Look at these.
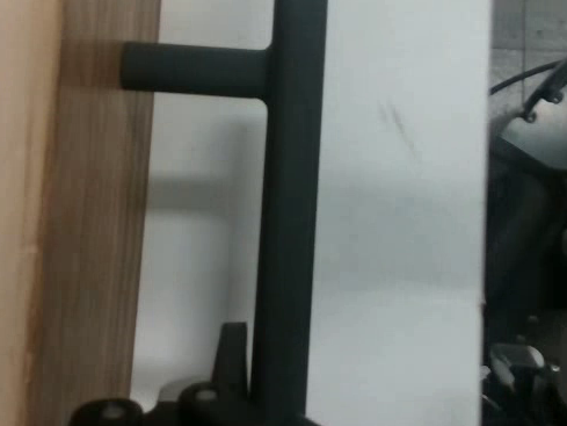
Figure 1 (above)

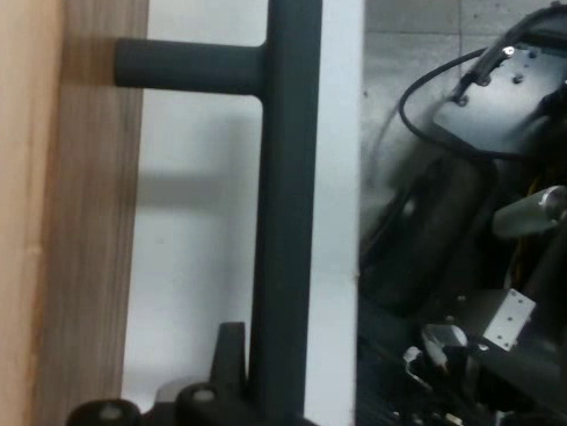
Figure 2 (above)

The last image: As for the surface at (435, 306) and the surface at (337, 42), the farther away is the surface at (435, 306).
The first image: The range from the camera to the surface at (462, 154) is 0.294 m.
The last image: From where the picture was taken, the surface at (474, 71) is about 1.062 m away.
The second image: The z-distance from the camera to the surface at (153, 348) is 0.299 m.
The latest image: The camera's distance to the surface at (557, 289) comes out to 0.767 m.
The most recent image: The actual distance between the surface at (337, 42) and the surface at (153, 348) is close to 0.163 m.
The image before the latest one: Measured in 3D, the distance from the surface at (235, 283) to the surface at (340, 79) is 0.091 m.
